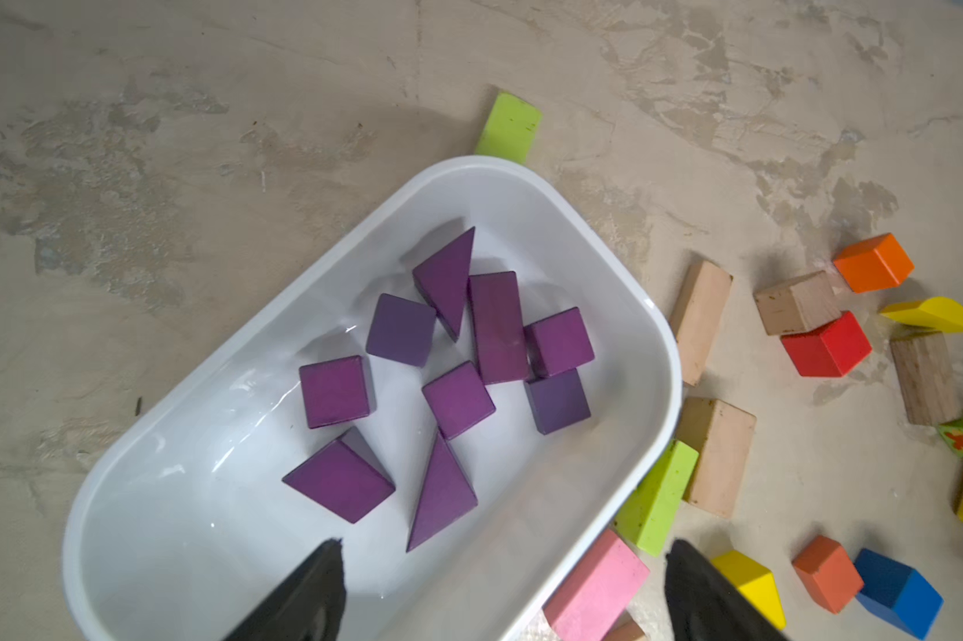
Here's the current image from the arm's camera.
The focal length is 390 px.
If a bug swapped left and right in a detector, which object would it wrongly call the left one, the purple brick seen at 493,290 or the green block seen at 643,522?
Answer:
the green block
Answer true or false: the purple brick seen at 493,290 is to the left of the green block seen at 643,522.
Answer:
true
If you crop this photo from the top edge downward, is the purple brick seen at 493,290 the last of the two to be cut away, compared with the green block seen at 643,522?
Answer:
no
